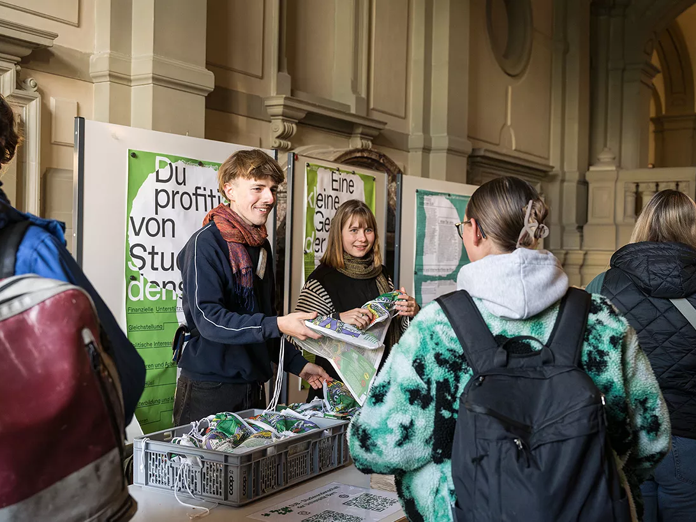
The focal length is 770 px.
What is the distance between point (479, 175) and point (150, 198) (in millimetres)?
5344

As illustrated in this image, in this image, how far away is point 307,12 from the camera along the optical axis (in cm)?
601

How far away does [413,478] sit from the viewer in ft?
5.04

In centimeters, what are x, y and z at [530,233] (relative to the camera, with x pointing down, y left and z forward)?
(-6, -38, 162)

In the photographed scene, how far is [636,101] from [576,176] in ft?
5.20

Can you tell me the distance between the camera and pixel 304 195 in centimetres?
423

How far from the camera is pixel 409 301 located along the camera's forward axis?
305 cm

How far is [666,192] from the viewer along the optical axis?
103 inches

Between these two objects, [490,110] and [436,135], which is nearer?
[436,135]

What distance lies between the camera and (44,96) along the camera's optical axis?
3.90m

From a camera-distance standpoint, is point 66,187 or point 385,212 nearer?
point 66,187

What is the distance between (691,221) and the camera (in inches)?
99.7

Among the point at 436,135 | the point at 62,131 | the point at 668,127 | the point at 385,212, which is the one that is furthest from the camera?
the point at 668,127

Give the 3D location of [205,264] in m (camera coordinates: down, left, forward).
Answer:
(0.01, 0.46, 2.49)

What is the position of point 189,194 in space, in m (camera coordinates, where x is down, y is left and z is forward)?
(-0.31, 0.74, 3.57)

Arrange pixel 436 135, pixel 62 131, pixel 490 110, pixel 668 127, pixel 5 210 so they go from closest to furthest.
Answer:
pixel 5 210 < pixel 62 131 < pixel 436 135 < pixel 490 110 < pixel 668 127

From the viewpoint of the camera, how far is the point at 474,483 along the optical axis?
1.37 metres

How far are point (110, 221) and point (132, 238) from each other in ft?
0.46

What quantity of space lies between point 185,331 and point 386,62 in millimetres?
4577

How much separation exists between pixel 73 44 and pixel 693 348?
335 cm

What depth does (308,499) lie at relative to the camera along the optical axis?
2040mm

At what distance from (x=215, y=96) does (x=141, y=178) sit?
182 cm

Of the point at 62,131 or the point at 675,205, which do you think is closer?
the point at 675,205
